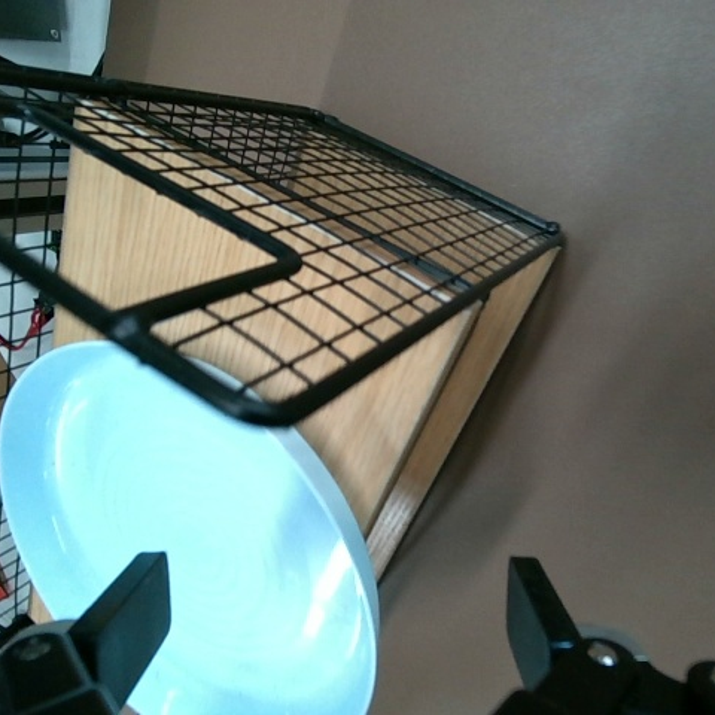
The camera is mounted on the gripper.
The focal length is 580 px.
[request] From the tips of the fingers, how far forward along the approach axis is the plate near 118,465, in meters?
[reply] 0.085 meters.
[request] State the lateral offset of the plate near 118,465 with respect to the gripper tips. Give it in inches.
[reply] 4.0 inches to the left.
